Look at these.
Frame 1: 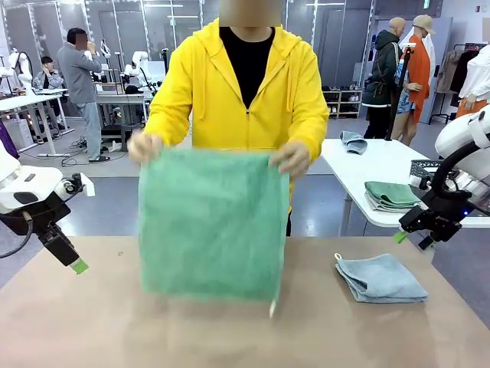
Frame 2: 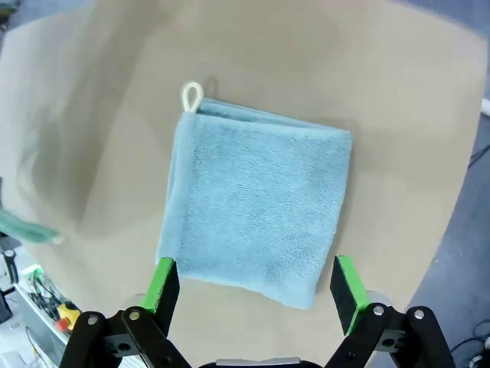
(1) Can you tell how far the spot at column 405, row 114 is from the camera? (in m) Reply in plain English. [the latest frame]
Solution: The z-distance from the camera to the spot at column 405, row 114 is 0.216 m.
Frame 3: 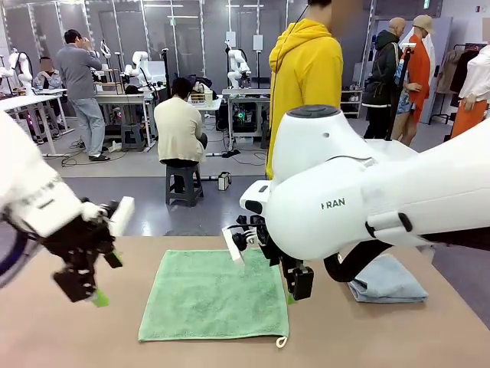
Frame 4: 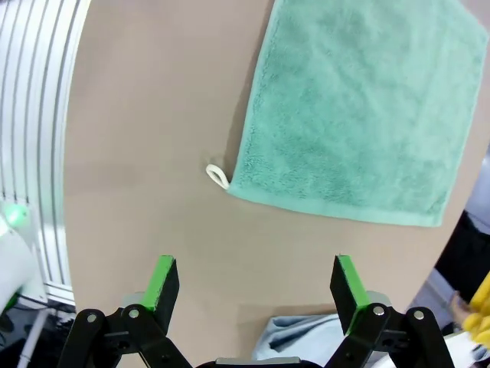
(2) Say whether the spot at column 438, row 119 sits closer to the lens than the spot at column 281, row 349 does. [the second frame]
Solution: yes
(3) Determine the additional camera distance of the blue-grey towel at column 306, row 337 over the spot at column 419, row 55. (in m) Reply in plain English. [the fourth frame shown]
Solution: Relative to the camera, the blue-grey towel at column 306, row 337 is deeper than the spot at column 419, row 55 by 0.116 m.
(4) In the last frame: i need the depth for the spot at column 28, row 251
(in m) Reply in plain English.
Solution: The camera sees the spot at column 28, row 251 at a depth of 0.403 m.
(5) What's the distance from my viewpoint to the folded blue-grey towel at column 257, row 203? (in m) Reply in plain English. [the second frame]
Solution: The estimated depth of the folded blue-grey towel at column 257, row 203 from the camera is 0.272 m.
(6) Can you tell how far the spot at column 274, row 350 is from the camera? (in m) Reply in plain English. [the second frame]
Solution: The spot at column 274, row 350 lies at roughly 0.303 m from the camera.
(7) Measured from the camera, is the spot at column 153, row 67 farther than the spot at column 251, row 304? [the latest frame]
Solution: no
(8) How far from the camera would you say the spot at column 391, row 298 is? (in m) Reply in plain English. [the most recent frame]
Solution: The camera is separated from the spot at column 391, row 298 by 0.426 m.
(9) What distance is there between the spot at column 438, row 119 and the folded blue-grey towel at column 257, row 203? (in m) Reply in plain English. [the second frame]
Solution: The vector from the spot at column 438, row 119 to the folded blue-grey towel at column 257, row 203 has a length of 0.193 m.
